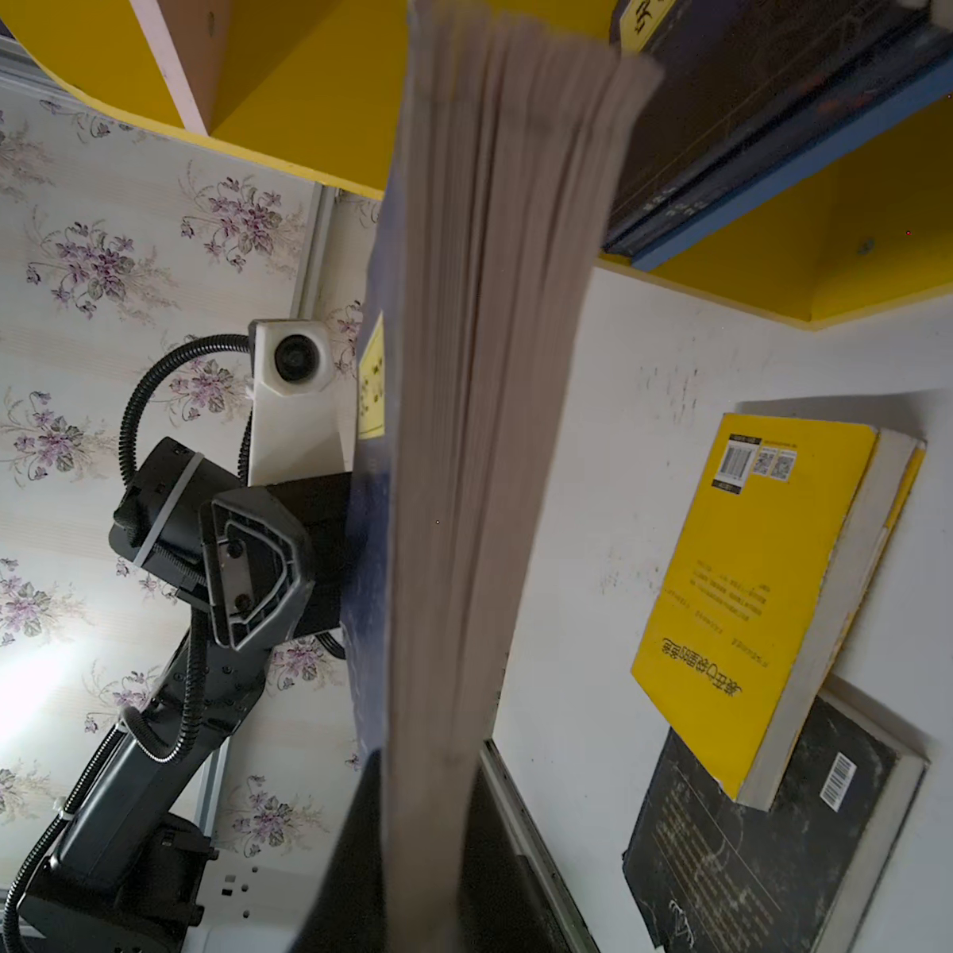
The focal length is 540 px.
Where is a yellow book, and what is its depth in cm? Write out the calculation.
Position in the image: (806, 484)
Edges: (693, 752), (829, 422)
Span in pixels = sqrt((829 - 693)^2 + (752 - 422)^2) = 357 px
Physical span: about 21.1 cm
Distance = focal length * physical span / span in pixels = 540 * 21.1 / 357 = 31.9 cm
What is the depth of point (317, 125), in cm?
30.1
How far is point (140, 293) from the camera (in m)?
0.74
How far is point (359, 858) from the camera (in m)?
0.07
